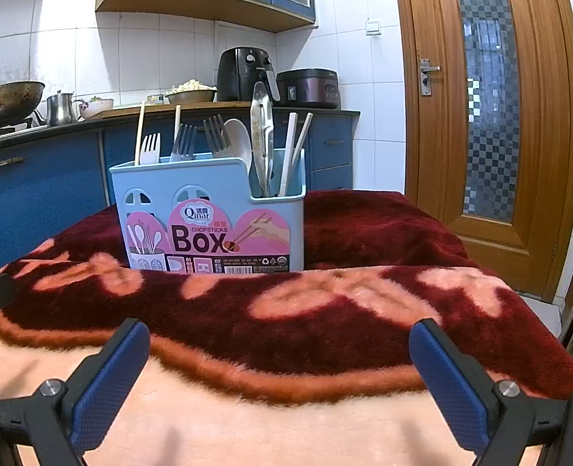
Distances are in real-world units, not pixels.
[INFO] distance from the point at (521, 267) to the point at (334, 263): 134.4 centimetres
[INFO] the wooden door located at (488, 90) distance from lens: 106.9 centimetres
[INFO] the blanket located at (329, 311) distance from the wooden door located at (488, 90): 138.5 centimetres
[INFO] straight-line distance the point at (130, 46) to the point at (472, 44): 149.3 centimetres
[INFO] sensor-to-blanket located at (329, 311) distance: 21.9 centimetres
[INFO] the point at (472, 44) distance to camera: 103.3 centimetres
